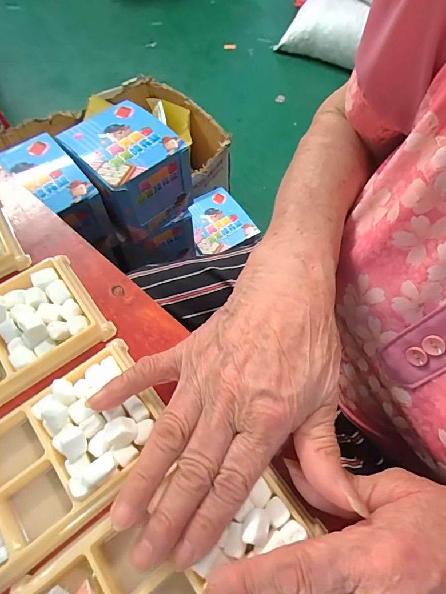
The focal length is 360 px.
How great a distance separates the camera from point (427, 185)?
0.190 m

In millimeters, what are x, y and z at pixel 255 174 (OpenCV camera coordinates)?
(115, -430, 1247)

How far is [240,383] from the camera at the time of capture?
177 millimetres

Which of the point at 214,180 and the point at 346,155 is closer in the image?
the point at 346,155

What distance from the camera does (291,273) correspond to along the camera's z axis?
0.664 ft

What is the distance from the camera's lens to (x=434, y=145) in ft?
0.663

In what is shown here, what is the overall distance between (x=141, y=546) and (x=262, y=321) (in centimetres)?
12.1

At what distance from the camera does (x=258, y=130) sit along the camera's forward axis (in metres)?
1.370

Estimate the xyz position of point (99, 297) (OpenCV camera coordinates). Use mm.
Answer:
(-88, 1, 254)

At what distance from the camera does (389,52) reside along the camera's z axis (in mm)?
213

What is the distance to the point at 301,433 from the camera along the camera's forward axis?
180 millimetres

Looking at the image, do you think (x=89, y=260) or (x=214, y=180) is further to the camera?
(x=214, y=180)

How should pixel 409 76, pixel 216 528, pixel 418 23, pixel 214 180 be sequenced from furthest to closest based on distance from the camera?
pixel 214 180 → pixel 409 76 → pixel 418 23 → pixel 216 528

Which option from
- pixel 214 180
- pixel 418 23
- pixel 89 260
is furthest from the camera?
pixel 214 180

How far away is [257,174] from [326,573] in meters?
1.232

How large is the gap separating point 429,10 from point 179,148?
0.421 meters

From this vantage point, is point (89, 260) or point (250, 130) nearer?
point (89, 260)

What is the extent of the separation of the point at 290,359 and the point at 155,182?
18.17 inches

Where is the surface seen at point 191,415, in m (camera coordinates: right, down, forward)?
(-0.016, 0.060, 0.180)

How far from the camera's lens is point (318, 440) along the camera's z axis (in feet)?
0.576

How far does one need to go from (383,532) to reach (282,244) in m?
0.151

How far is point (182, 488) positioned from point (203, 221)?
69.0 centimetres

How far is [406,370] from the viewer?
9.31 inches
